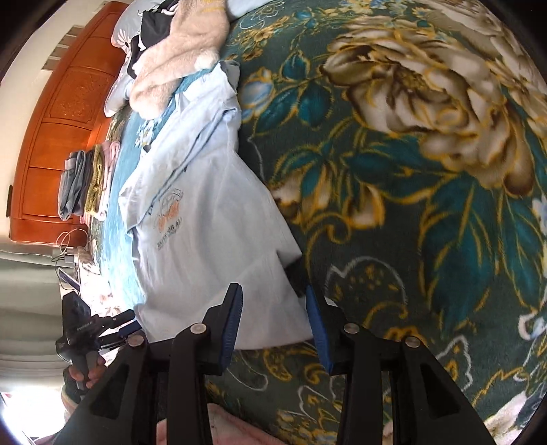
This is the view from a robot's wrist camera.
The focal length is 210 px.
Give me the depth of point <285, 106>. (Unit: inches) I'd say 7.2 in.
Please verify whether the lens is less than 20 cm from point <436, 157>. yes
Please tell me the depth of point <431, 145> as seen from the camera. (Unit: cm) I'd estimate 10.8 cm.
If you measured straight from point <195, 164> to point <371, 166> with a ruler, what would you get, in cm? Around 21.7 cm, point to point.
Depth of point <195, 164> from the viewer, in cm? Its depth is about 25.5 cm.
